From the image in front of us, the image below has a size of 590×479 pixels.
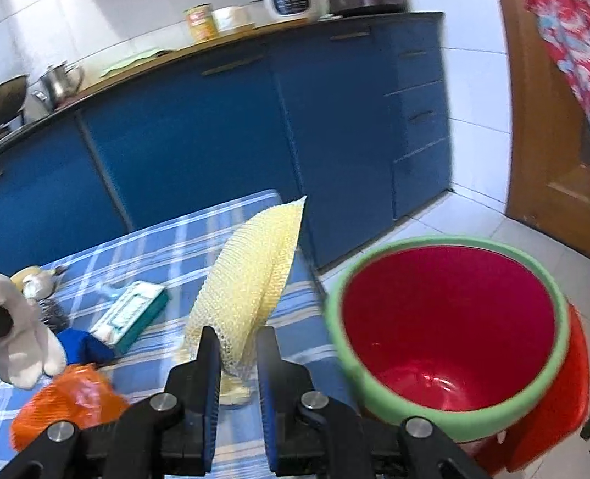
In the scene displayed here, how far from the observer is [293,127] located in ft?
2.857

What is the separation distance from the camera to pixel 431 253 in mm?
394

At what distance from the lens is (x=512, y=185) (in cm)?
110.5

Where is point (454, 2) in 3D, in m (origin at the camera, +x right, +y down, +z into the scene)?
(0.627, -0.853, 0.906)

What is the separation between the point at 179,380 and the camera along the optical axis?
0.275ft

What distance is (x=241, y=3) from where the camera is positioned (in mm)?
1099

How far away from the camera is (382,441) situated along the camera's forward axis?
2.67 inches

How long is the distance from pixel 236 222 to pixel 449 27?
3.825 ft

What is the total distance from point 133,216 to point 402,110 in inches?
36.25

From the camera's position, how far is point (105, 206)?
2.223 feet

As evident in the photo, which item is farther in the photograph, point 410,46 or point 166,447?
point 410,46

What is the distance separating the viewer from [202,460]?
0.059 m

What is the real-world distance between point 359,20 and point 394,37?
16.6 cm

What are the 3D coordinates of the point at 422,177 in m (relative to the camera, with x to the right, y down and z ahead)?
(0.517, -0.247, 1.270)

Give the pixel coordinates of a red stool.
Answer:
(544, 414)

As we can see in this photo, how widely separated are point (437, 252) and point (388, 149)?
794mm

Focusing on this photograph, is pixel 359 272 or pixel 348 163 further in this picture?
pixel 348 163
